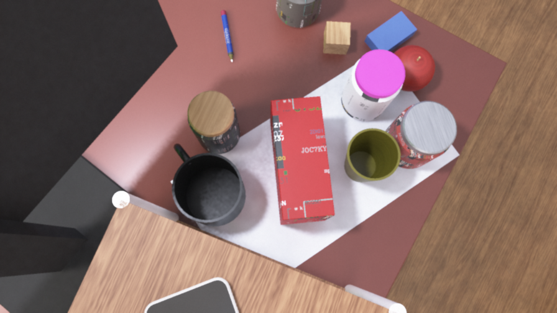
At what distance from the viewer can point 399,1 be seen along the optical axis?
5.601 feet

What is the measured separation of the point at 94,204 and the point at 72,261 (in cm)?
8.2

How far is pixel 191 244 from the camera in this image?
42.7cm

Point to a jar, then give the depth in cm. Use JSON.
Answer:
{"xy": [372, 84], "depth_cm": 59.9}

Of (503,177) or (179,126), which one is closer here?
(179,126)

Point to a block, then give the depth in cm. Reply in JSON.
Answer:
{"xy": [391, 33], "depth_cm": 71.8}

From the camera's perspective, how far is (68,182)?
673 mm

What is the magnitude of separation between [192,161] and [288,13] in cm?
26.7

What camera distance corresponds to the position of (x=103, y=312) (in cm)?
41.4

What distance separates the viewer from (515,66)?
166.8 cm

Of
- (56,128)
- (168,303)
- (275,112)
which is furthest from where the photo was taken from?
(275,112)

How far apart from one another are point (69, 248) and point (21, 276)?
0.09 meters

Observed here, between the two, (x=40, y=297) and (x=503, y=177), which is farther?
(x=503, y=177)

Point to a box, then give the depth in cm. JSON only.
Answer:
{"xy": [301, 161], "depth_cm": 58.8}

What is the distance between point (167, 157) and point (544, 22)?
5.210 feet

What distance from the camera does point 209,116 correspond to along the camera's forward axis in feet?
1.93

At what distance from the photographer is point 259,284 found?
421 millimetres

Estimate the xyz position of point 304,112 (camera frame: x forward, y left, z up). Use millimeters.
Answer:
(601, -34, 57)

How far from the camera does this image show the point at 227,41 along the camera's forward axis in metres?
0.72

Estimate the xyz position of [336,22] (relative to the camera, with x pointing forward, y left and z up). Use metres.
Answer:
(0.704, -0.087, 0.200)
